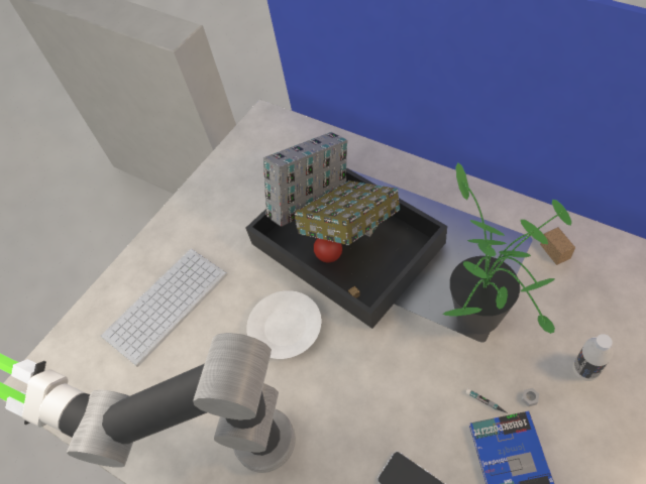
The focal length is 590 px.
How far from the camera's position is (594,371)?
47.10 inches

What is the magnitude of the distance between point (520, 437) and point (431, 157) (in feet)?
3.127

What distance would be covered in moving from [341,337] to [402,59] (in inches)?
30.65

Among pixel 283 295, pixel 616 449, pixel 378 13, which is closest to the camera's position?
pixel 616 449

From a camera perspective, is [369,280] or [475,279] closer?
[475,279]

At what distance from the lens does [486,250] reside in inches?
40.96

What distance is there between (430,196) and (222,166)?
60.1 centimetres

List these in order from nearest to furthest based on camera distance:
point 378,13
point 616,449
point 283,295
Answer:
point 616,449 → point 283,295 → point 378,13

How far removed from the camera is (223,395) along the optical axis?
0.876 m

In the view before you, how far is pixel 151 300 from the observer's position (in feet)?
4.835

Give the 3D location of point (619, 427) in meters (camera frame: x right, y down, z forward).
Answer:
(0.609, 0.382, 1.181)

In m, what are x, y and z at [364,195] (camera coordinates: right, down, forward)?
(0.101, -0.113, 1.422)

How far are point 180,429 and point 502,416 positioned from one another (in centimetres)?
68.7

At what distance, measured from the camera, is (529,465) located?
1.146 meters

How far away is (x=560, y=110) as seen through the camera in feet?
4.745

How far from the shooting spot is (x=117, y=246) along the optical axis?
2806 mm

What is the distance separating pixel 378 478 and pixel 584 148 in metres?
0.968

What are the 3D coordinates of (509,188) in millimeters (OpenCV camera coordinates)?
(566, -164, 1768)

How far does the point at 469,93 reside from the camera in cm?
156.8

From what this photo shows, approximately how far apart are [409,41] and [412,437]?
39.01 inches

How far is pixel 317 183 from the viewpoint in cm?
145.7

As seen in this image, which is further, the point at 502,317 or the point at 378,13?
the point at 378,13
